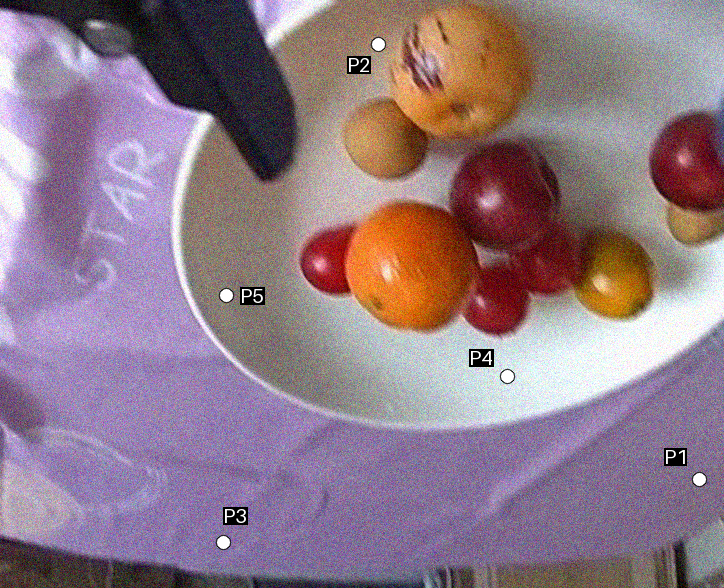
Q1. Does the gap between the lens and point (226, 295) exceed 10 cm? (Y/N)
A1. Y

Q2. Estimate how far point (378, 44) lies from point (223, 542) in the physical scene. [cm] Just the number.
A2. 46.8

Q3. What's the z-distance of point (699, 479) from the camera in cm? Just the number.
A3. 55.6

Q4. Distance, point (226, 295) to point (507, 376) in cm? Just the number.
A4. 15.8

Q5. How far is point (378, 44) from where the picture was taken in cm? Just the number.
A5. 20.5

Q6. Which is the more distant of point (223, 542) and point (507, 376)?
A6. point (223, 542)

